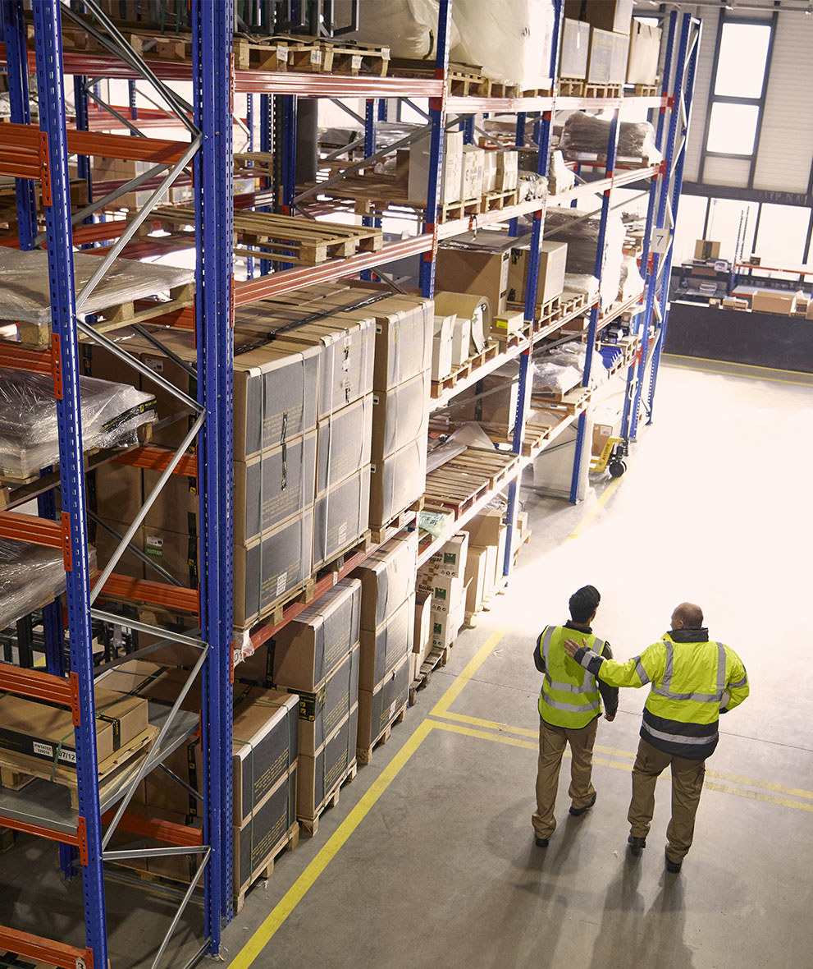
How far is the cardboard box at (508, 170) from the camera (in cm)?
921.1
